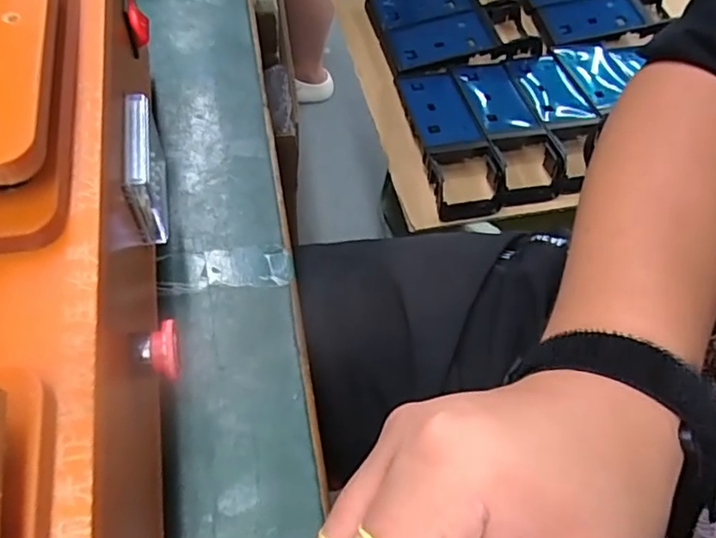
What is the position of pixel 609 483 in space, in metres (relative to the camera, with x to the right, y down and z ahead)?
(0.070, 0.059, 0.169)

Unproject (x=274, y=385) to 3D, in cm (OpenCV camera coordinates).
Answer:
(-4.1, 5.6, 28.9)

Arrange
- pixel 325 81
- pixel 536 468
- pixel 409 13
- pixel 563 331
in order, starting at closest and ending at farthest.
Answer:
pixel 536 468 → pixel 563 331 → pixel 409 13 → pixel 325 81

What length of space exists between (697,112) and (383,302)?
0.233 meters

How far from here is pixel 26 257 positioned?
0.587 ft

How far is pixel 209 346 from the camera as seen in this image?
0.293 metres

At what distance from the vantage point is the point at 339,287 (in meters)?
0.454

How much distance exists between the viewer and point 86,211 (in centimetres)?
18.9

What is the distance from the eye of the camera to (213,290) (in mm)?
308

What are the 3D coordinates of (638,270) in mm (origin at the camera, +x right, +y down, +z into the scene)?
(115, 0, 243)

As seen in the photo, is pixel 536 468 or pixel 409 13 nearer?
pixel 536 468

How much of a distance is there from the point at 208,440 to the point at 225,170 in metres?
0.155

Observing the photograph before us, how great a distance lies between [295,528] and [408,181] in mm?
463

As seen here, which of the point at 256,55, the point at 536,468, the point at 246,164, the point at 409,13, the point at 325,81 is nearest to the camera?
the point at 536,468

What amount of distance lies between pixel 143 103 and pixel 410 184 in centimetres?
43.3

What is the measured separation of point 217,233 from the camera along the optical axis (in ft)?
1.063

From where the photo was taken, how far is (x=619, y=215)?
10.51 inches

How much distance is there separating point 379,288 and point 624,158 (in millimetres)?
204

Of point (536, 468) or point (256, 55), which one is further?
point (256, 55)

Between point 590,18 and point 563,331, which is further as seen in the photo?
point 590,18

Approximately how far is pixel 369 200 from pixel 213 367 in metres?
0.953

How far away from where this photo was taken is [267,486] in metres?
0.268

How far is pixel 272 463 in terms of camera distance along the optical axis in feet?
0.895
